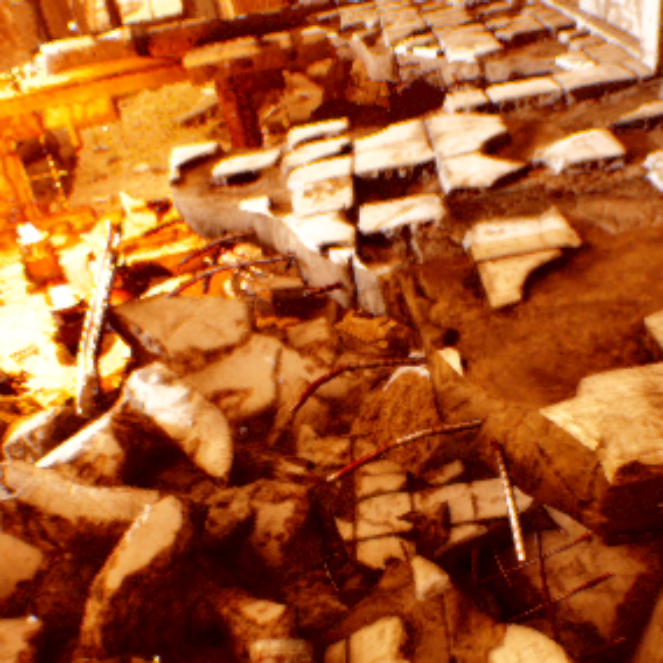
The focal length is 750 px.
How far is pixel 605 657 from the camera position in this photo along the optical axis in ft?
18.2

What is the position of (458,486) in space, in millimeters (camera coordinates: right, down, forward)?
(1214, 1495, 6847)

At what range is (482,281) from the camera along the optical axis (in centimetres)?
363

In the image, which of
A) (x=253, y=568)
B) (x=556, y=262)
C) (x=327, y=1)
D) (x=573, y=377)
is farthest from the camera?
(x=327, y=1)

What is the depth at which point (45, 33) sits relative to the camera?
52.5 feet

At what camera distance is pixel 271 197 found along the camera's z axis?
558cm

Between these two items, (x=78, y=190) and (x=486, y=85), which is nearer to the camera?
(x=486, y=85)

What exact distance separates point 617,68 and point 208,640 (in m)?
5.75

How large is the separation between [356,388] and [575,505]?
6.62 meters

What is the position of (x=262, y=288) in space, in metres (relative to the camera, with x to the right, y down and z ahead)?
(-0.89, -0.47, 10.39)

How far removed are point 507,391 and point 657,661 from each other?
8.72 feet

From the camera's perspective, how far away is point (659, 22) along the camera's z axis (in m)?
5.96

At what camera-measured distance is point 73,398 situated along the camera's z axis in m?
9.70

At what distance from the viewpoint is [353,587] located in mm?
6360

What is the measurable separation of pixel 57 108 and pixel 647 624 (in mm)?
15050

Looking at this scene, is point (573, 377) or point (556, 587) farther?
point (556, 587)

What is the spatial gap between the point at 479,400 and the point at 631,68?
4511mm

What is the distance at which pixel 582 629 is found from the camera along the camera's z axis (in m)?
5.75

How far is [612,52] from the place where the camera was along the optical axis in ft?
23.3

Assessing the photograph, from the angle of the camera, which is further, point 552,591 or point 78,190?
point 78,190

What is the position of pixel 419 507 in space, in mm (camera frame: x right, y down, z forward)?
(820, 1656, 6686)

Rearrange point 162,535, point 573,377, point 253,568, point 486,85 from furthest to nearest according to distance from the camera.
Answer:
1. point 486,85
2. point 253,568
3. point 162,535
4. point 573,377

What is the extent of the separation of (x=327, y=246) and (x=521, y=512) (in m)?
3.37
